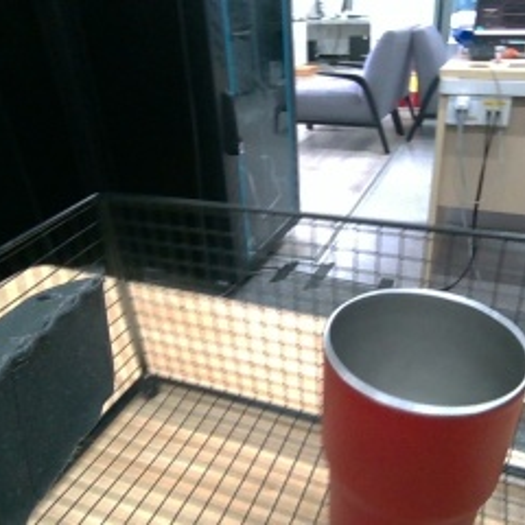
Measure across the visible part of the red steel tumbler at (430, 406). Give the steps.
Real span ≈ 7.6 cm
Opposite edges: (324, 406), (521, 406)
Span in the image = 521 − 324 = 197 px
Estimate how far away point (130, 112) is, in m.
1.34
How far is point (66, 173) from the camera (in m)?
1.39
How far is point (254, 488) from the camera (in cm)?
29.5
